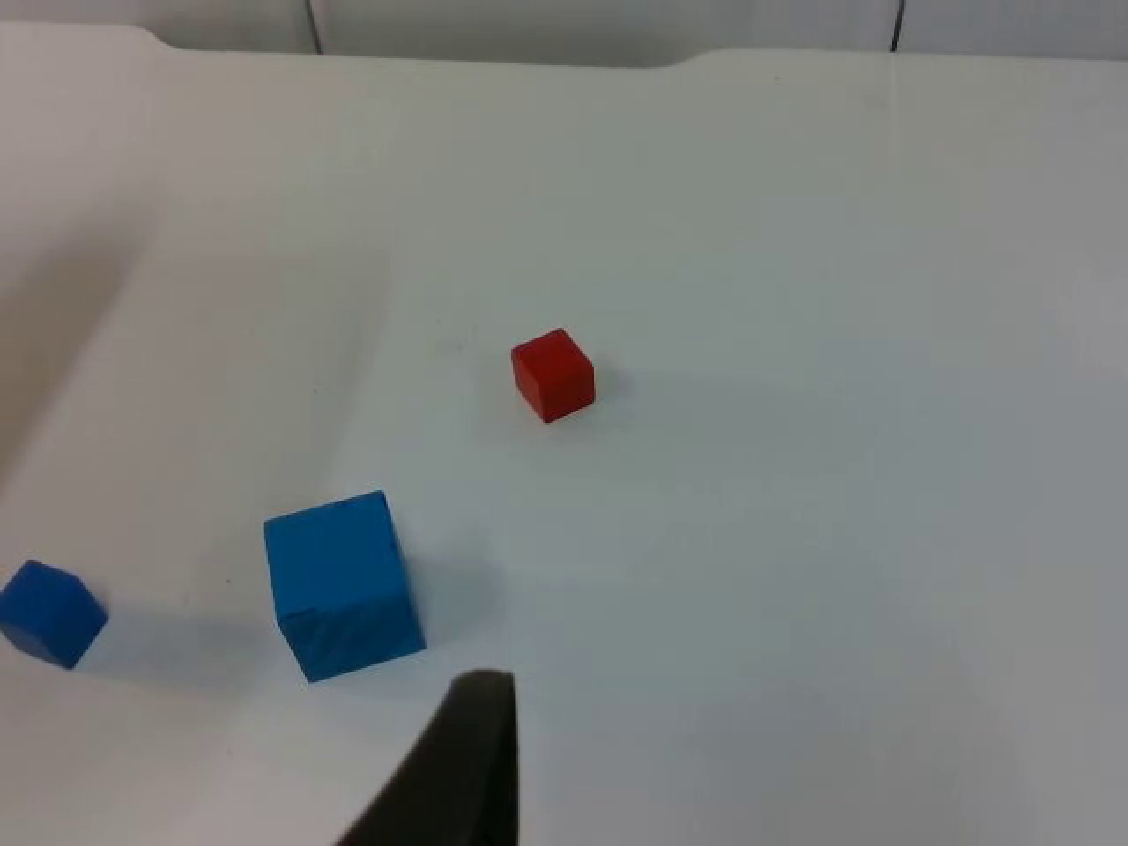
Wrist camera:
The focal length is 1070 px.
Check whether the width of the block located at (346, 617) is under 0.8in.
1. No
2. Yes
1
